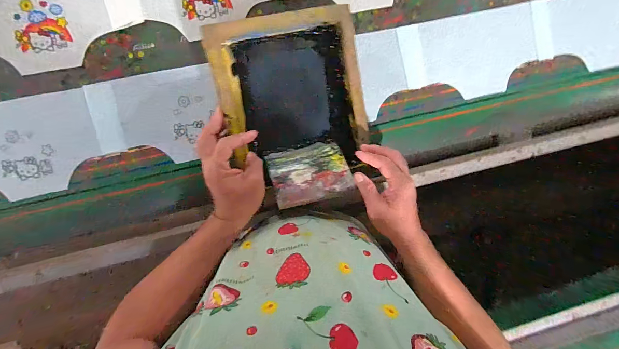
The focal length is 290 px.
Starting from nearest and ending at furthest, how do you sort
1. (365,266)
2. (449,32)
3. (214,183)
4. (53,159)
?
(365,266) → (214,183) → (53,159) → (449,32)

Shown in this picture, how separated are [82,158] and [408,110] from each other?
0.569 meters

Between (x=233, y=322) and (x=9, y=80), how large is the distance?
517 mm

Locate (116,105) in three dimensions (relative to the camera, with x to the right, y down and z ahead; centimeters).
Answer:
(-31.8, -11.4, 47.9)

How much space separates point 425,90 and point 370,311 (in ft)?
1.335

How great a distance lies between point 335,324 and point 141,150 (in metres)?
0.421

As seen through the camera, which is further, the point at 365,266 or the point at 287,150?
the point at 287,150

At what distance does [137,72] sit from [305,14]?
0.952ft

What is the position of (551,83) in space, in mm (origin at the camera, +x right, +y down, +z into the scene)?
(484, -181, 582)

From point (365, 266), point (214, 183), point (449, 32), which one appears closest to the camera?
point (365, 266)

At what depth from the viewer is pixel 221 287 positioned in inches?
13.59

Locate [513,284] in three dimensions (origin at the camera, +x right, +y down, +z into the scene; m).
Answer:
(0.528, 0.284, 0.753)

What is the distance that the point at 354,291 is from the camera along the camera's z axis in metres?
0.342

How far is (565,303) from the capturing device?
684 mm

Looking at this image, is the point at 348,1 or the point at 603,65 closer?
the point at 348,1

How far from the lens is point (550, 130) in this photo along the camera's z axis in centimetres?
59.9

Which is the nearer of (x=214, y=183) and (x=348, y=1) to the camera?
(x=214, y=183)

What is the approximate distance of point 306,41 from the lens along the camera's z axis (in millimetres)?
467

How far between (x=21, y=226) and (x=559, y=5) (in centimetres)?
106.2

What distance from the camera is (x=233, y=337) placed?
28.3 centimetres

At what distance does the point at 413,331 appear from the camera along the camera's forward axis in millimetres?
308

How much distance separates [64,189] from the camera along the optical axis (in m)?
0.479

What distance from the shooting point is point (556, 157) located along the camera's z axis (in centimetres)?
72.9
